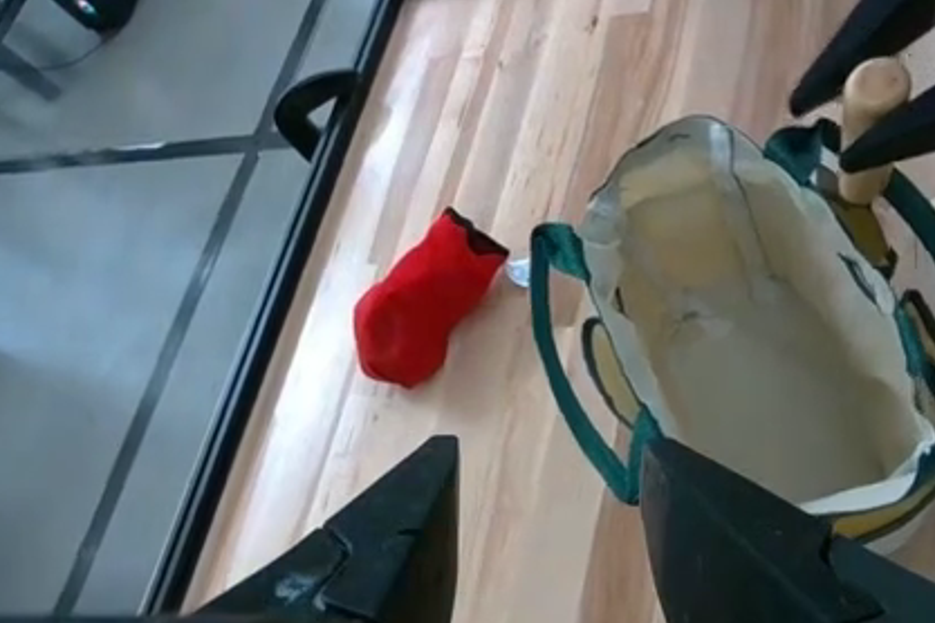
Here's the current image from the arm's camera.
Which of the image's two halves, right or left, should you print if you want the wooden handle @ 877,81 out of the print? Left
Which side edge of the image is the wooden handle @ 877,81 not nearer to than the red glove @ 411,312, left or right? Left
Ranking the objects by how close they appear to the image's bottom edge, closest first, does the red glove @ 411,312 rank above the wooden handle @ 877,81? Yes
